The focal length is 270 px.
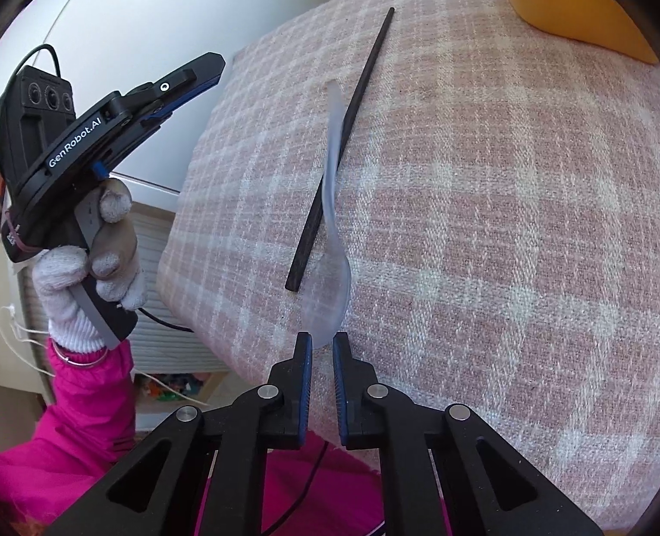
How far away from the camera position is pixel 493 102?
3.59 inches

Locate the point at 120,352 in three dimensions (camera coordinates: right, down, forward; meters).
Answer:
(-0.210, 0.085, 0.195)

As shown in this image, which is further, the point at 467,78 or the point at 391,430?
the point at 467,78

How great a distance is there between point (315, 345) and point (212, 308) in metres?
0.114

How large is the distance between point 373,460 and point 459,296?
86 millimetres

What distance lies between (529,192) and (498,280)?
38mm

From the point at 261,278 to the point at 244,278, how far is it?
0.021m

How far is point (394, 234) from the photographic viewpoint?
0.117 m

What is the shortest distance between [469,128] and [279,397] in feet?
0.441

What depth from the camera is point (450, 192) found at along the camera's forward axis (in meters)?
0.103

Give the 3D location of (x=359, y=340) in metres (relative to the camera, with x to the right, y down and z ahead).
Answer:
(0.014, 0.033, 0.118)

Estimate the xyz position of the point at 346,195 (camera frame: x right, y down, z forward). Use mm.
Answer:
(9, -38, 137)

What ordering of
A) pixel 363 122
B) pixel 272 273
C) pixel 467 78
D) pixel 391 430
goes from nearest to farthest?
pixel 391 430 → pixel 467 78 → pixel 363 122 → pixel 272 273

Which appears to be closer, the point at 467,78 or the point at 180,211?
the point at 467,78

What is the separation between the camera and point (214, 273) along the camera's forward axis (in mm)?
210

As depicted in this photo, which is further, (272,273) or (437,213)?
(272,273)

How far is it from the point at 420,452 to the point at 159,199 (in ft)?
1.782

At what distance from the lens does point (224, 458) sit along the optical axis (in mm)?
48

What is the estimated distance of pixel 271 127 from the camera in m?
0.199

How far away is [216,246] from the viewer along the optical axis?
21.6 cm

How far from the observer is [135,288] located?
153mm

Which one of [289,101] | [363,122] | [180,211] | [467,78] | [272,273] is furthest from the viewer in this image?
[180,211]

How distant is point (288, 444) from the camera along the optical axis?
64 millimetres
